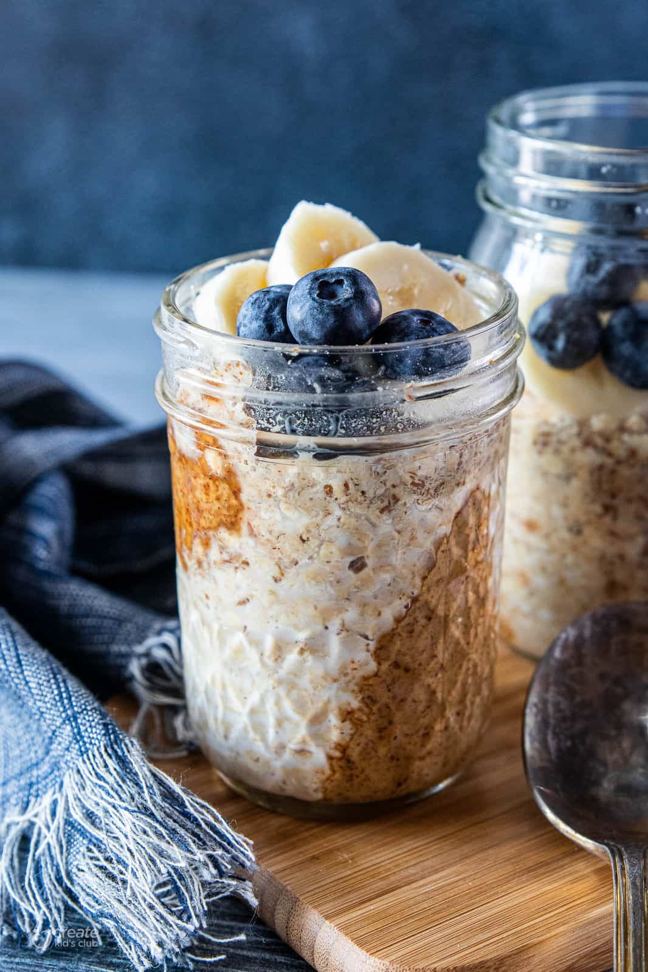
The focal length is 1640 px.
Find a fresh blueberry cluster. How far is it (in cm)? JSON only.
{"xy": [343, 325], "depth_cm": 30.6}
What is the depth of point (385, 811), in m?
0.350
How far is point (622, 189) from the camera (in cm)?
37.5
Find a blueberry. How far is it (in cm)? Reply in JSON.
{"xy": [419, 355], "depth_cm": 30.7}
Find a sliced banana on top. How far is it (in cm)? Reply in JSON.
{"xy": [413, 282], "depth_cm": 33.3}
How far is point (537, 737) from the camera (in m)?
0.358
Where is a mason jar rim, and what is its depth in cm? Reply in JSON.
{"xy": [334, 349], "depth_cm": 30.4}
